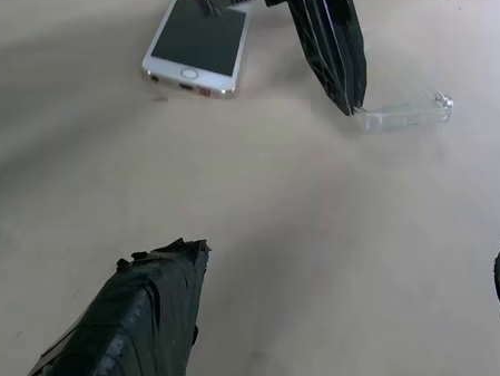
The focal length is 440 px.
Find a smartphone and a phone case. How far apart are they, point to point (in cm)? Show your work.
Smartphone: at (197, 39), depth ≈ 27.3 cm
Phone case: at (405, 113), depth ≈ 28.4 cm
Difference in the image plane ≈ 13.9 cm
Depth difference = 28.4 - 27.3 = 1.1 cm
Distance = √(difference in the image plane² + depth difference²) = √(13.9² + 1.1²) = 13.9 cm
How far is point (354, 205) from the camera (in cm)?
22.6
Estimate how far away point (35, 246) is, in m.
0.17
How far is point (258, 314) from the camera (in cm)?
17.5
